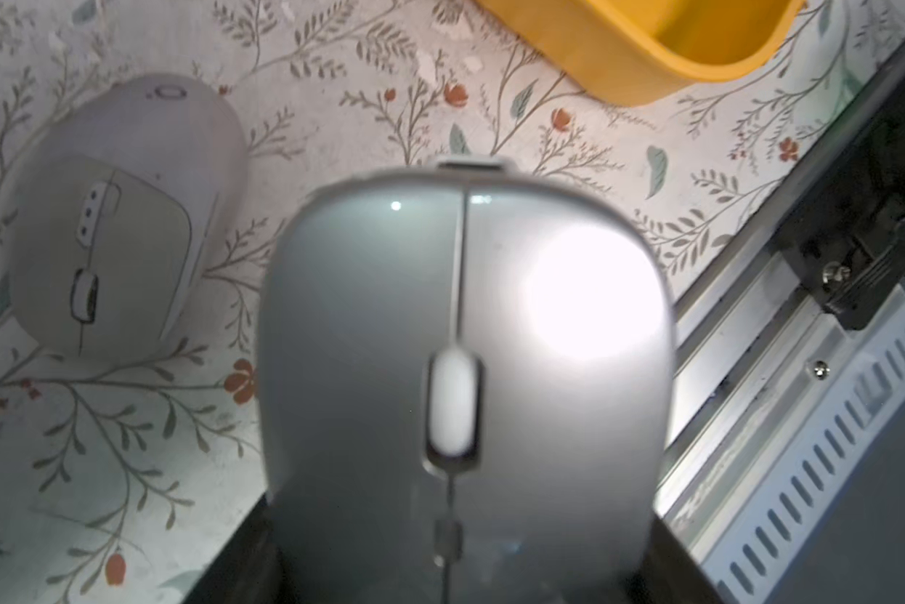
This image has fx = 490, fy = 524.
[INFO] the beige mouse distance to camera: 6.5 inches
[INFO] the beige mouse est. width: 2.8 inches
